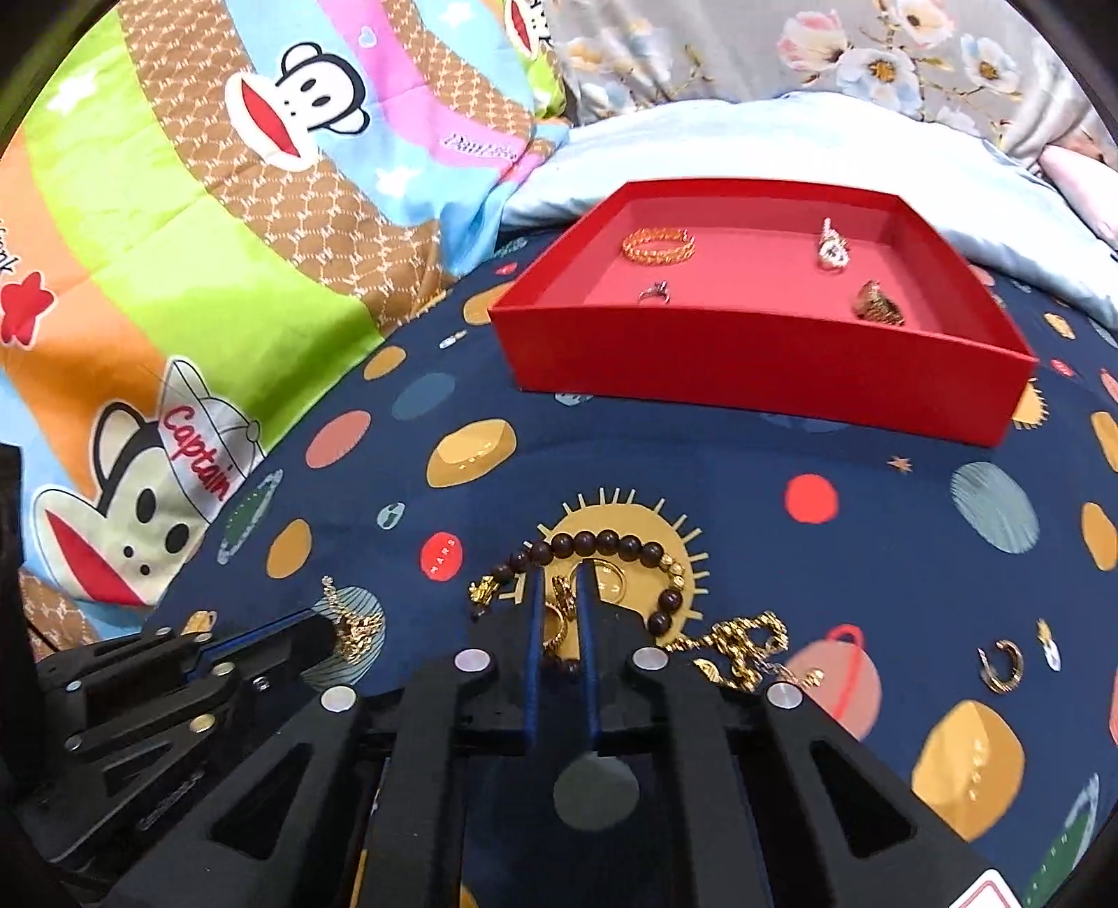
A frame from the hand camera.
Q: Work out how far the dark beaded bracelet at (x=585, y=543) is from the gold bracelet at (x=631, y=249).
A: ~24.3 centimeters
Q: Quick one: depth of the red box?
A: ~20.9 centimeters
